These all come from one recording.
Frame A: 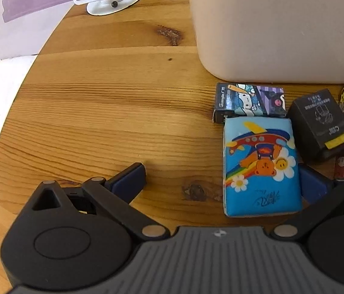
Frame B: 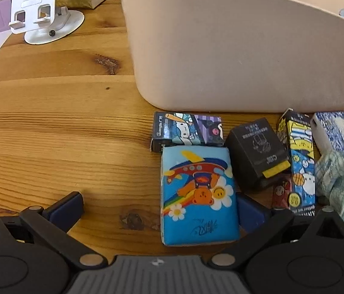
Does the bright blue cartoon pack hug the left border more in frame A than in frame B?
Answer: No.
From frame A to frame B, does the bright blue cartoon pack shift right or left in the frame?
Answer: Left.
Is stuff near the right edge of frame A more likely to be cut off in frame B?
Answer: No.
